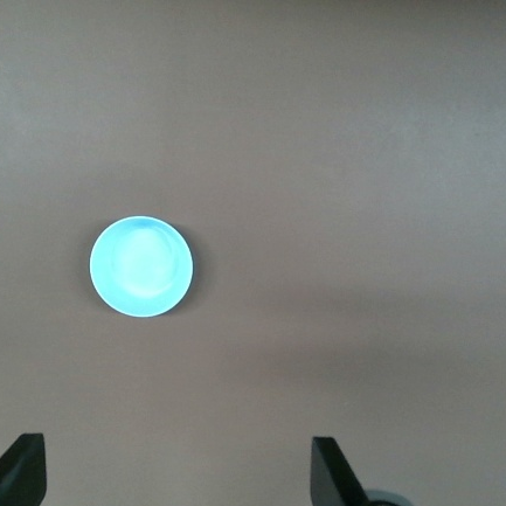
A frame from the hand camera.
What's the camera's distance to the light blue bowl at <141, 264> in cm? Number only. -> 57.2
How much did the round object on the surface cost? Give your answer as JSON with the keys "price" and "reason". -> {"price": null, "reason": "The price can't be told from the photo."}
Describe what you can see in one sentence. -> A small, round, light blue dish-like object sits on a plain grey-brown surface, with two dark gripper fingers showing at the bottom edge of the view.
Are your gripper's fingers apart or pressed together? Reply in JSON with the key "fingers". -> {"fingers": "apart"}
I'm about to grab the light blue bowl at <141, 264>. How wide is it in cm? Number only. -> 12.4
